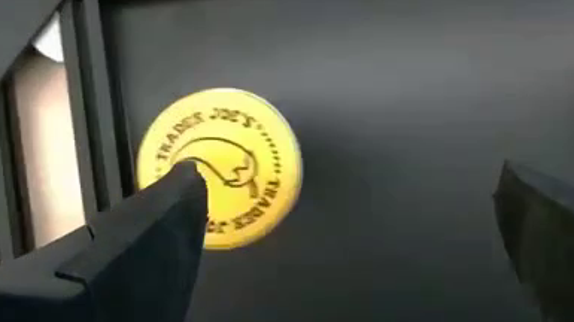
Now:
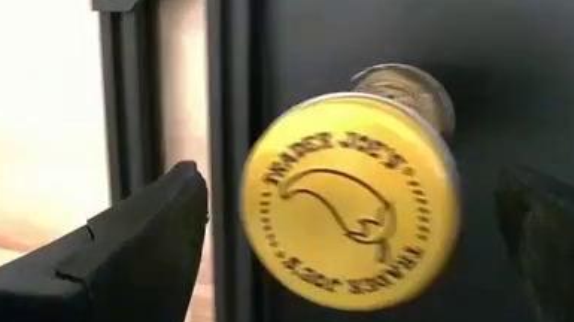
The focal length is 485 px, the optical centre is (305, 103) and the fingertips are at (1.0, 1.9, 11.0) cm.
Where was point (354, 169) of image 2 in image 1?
[222, 133]
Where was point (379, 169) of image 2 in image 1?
[239, 129]
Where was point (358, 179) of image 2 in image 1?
[226, 139]
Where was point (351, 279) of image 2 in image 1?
[234, 218]
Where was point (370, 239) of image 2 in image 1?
[242, 182]
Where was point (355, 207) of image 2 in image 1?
[227, 161]
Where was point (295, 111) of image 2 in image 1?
[171, 105]
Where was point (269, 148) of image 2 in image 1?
[156, 133]
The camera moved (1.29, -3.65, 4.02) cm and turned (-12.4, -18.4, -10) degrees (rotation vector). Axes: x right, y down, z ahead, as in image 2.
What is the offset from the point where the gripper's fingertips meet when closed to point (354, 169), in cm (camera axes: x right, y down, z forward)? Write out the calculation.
Same point in image 1: (222, 133)
Lens distortion: small
Corrected for the turn = (222, 133) rotated by (12.4, 18.4, 10) degrees = (384, 26)
Disparity in y = 26 - 169 = -143 px
Pixels from centre = 26 - 103 = -77 px
Depth = (focal length × move down - pixels from centre × move ahead) / disparity = (485 × (-3.65) - (-77) × 4.02) / (-143) = (-1770.25 - (-309.54)) / (-143) = -1460.71 / (-143) = 10.2 cm
Right of the camera = (x - centre x) × depth / focal length = (354 - 305) × 10.2 / 485 = 1.0 cm
Down from the camera = (y - centre y) × depth / focal length = (169 - 103) × 10.2 / 485 = 1.4 cm
Offset = (right, down, depth) - fingertips = (1.0, 1.4, 10.2) - (1.0, 1.9, 11.0) = (0.0, -0.5, -0.8) cm
Would closing now pinch that exact spot? yes
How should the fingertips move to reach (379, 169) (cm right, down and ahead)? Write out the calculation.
Same point in image 1: (239, 129)
Lens distortion: small
Corrected for the turn = (239, 129) rotated by (12.4, 18.4, 10) degrees = (402, 24)
Disparity in y = 24 - 169 = -145 px
Pixels from centre = 24 - 103 = -79 px
Depth = (focal length × move down - pixels from centre × move ahead) / disparity = (485 × (-3.65) - (-79) × 4.02) / (-145) = (-1770.25 - (-317.58)) / (-145) = -1452.67 / (-145) = 10.0 cm
Right of the camera = (x - centre x) × depth / focal length = (379 - 305) × 10.0 / 485 = 1.5 cm
Down from the camera = (y - centre y) × depth / focal length = (169 - 103) × 10.0 / 485 = 1.4 cm
Offset = (right, down, depth) - fingertips = (1.5, 1.4, 10.0) - (1.0, 1.9, 11.0) = (0.5, -0.5, -1.0) cm
Would closing now pinch that exact spot? yes
